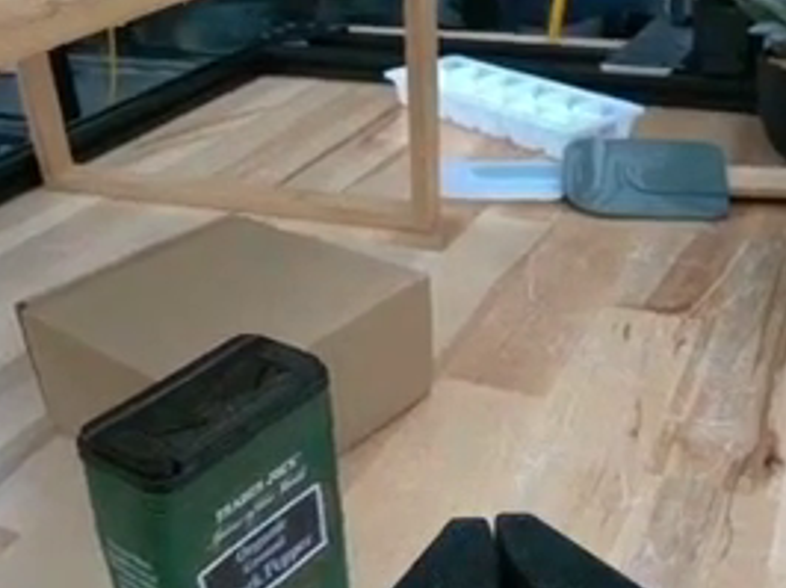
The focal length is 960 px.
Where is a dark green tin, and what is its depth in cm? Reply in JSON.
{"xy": [214, 527], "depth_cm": 22.9}
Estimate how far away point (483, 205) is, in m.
0.55
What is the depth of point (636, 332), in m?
0.42
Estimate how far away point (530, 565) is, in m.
0.09
